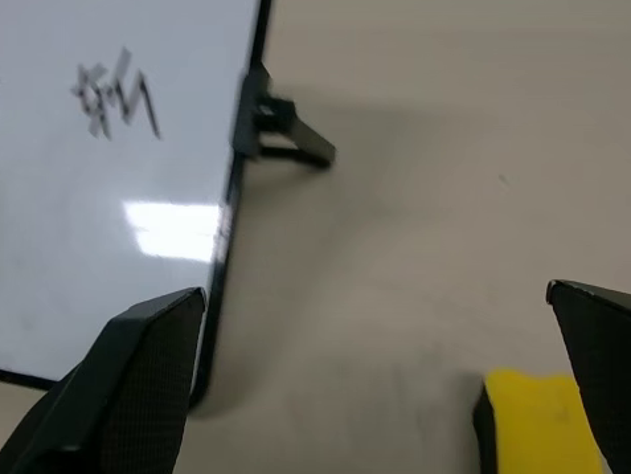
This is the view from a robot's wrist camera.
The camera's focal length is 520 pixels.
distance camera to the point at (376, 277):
24 cm.
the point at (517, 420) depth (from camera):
18 cm.
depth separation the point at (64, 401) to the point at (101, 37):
15 cm.
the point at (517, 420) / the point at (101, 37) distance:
21 cm.
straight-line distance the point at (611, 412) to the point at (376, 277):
16 cm.
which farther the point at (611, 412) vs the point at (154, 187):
The point at (154, 187).
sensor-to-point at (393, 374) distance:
21 cm.
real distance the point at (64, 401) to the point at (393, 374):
16 cm.
